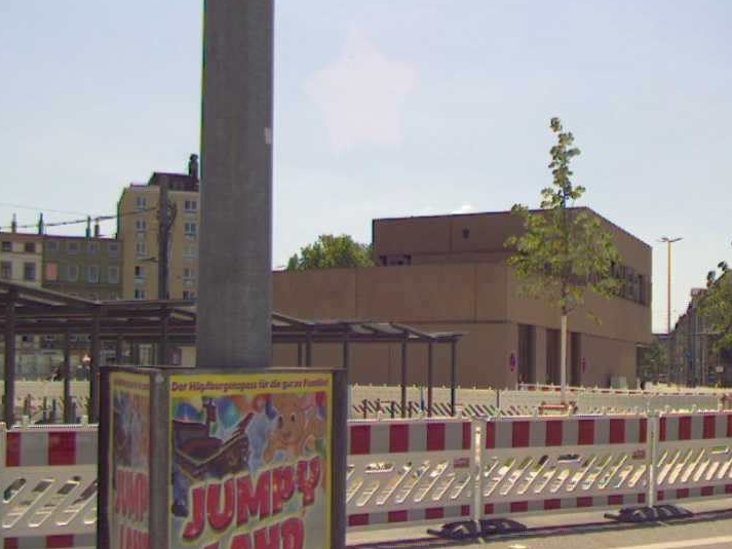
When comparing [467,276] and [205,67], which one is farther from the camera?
[467,276]

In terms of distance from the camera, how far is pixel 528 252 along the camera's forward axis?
18063 millimetres

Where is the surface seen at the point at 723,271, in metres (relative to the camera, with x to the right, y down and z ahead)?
(9.27, -0.07, 25.86)

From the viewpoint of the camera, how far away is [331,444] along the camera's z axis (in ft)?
8.86

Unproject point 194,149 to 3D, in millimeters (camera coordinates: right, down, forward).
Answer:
(-418, -293, 2527)

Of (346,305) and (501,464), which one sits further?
(346,305)

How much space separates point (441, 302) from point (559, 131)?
1296 centimetres

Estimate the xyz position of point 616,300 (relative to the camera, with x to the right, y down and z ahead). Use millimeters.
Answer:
(10967, 1083, 43774)

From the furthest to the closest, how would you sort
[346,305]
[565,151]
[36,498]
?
[346,305] > [565,151] > [36,498]

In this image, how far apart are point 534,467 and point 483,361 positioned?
15.6m

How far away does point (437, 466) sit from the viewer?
48.6ft

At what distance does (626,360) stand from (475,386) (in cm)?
2096

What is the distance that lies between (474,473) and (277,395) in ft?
37.3

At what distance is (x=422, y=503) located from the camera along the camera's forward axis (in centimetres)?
923

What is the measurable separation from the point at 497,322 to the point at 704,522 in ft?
67.2

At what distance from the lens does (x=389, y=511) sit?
9.09 metres

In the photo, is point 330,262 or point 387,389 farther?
point 330,262

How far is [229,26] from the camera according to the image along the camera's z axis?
2563 millimetres

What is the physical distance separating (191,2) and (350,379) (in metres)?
25.9

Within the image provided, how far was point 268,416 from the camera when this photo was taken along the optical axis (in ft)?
8.18

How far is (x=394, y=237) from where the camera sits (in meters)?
41.8

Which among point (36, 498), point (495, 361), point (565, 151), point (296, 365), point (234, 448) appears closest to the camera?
point (234, 448)

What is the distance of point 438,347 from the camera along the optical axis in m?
30.7
